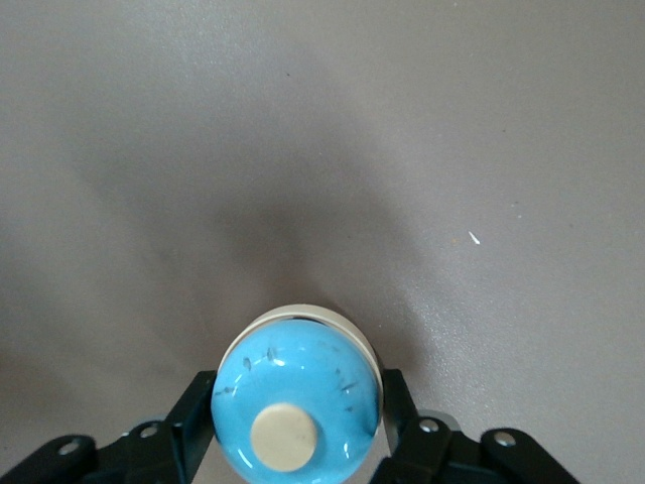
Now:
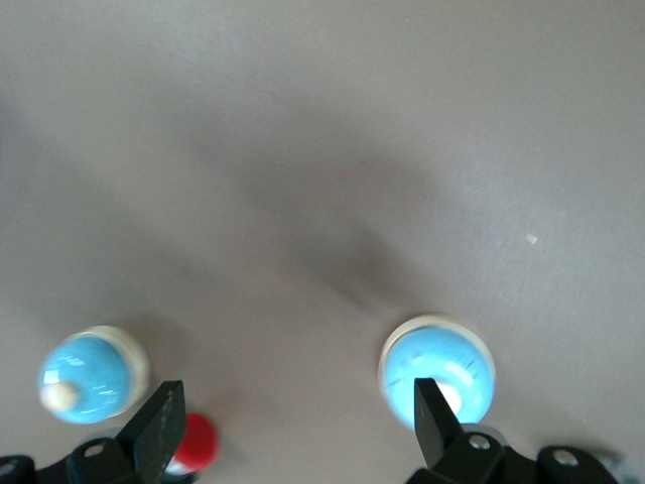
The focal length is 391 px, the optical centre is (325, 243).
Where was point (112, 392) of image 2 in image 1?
out of view
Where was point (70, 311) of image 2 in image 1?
out of view
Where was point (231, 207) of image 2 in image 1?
[87, 75]
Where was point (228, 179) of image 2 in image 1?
[95, 35]
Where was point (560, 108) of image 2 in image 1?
[551, 82]
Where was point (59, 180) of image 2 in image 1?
out of view
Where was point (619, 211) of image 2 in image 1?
[585, 229]
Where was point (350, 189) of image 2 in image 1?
[263, 100]
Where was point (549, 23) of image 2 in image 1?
out of view
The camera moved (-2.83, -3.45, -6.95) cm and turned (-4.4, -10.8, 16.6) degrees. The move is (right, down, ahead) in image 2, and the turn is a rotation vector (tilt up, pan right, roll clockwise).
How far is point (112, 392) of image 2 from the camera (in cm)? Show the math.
Same point in image 1: out of view, so can't triangulate
Depth ≈ 25.0 cm
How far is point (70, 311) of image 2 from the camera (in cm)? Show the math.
Same point in image 1: out of view, so can't triangulate
Depth ≈ 28.1 cm
